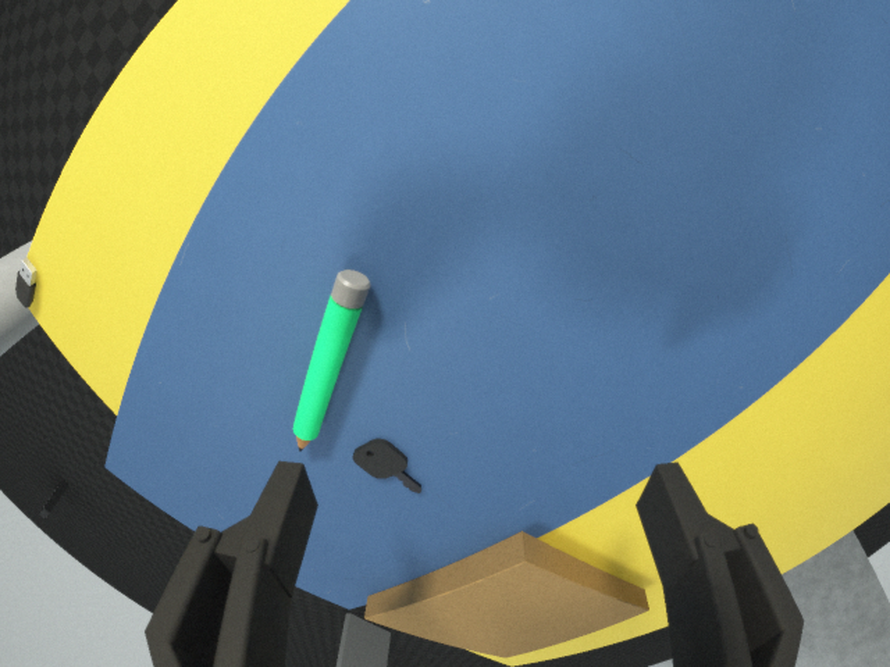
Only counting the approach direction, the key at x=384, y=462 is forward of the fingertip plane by 2.2 inches.
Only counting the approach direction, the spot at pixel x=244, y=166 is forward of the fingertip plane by 2.4 inches.
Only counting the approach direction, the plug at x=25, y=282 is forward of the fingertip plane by 2.3 inches.
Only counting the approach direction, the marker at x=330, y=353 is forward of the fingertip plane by 1.9 inches.
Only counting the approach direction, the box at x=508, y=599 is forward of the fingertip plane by 1.4 inches.
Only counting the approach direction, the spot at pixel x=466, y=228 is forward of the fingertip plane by 2.3 inches.
